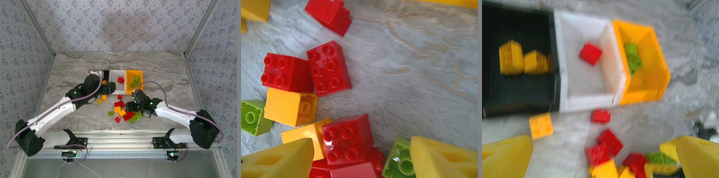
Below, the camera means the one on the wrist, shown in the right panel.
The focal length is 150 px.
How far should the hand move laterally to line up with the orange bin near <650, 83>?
Maybe 12.0 centimeters to the right.
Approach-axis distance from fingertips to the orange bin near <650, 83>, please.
The orange bin near <650, 83>: 27.5 centimeters.
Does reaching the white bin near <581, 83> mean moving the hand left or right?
left
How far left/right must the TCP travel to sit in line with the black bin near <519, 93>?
Just about 15.5 centimeters to the left.
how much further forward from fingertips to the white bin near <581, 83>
That'd be 22.6 centimeters.
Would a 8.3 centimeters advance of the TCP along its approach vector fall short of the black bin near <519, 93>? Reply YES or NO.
YES.
